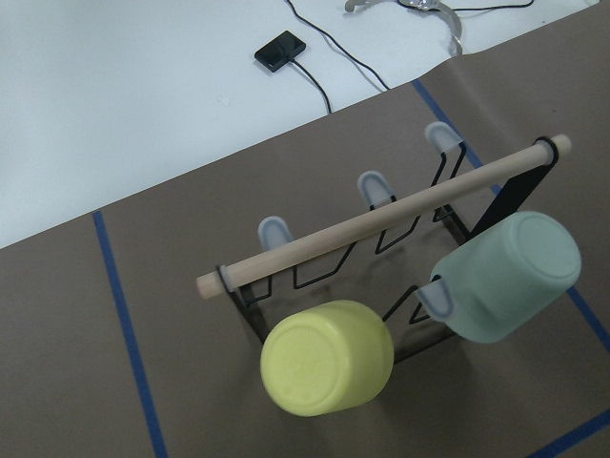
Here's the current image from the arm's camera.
1. Could you check if the wooden dowel seen at column 382, row 215 is closer to the camera than 20 inches?
yes
2. The spot at pixel column 15, row 403 is how far from the camera, in inches?
16.1 inches
3. Which of these two is further from the camera: the spot at pixel column 218, row 30, the yellow-green cup seen at column 327, row 358?
the spot at pixel column 218, row 30
4. camera to the spot at pixel column 160, row 73 distance pls
Report lengths in inches.
27.9 inches
5. the depth at the spot at pixel column 152, row 374, in inches?
16.3 inches
6. What's the depth of the spot at pixel column 559, row 143 in this frame, in inches?
11.2 inches
7. Depth order question: does the spot at pixel column 240, row 172 come after the spot at pixel column 34, row 190 going away from the camera?
no
8. Distance from the yellow-green cup seen at column 327, row 358 to the wooden dowel seen at column 382, row 215, in inches?
3.6 inches
